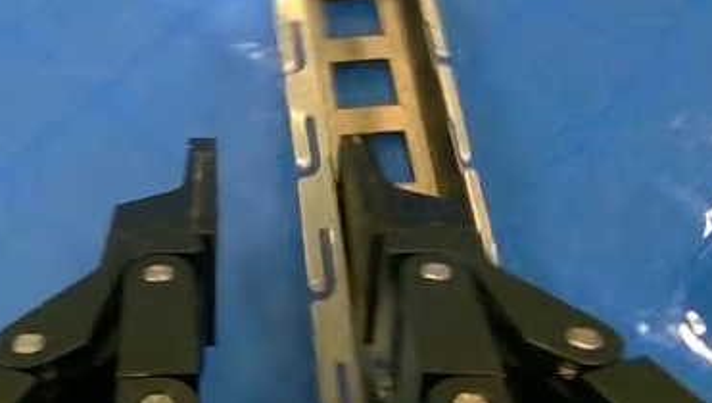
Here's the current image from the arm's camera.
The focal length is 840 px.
Please compute the straight-line distance between the spot at x=148, y=89 and the spot at x=488, y=284. Measure in inches. Tell me briefly.

Estimated: 4.3 inches.

Need to know how much deeper the spot at x=607, y=317 is than the spot at x=580, y=373. Measure in inches. Tell me briefly.

Close to 2.8 inches.

What's the camera's distance to the spot at x=344, y=329 (inches)? Tell me briefly.

Somewhere near 6.3 inches.

How far into the scene is the spot at x=148, y=89, counting from the camera (inches)? Tell me briefly.

Roughly 7.9 inches.

depth check: the spot at x=192, y=332 vs the spot at x=488, y=284, which is farther
Answer in a sentence.

I'd go with the spot at x=488, y=284.

How far is the spot at x=192, y=332 from the spot at x=607, y=317 (inches)? Answer in a sentence.

My estimate is 4.1 inches.

